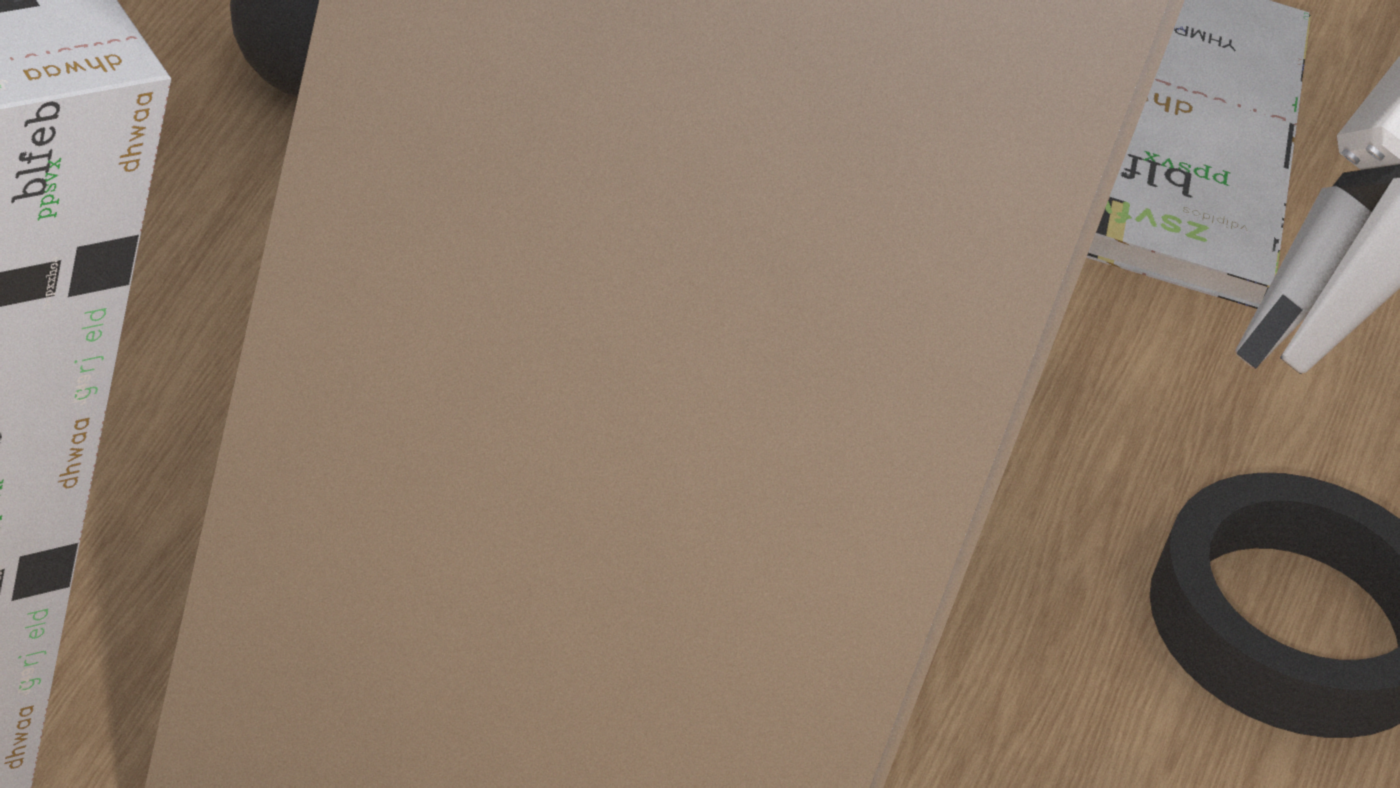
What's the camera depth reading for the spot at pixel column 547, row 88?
around 113 cm
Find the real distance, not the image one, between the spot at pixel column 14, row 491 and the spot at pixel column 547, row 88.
around 23 cm
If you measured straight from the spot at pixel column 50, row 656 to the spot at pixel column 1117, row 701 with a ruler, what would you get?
around 38 cm
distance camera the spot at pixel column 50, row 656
around 132 cm
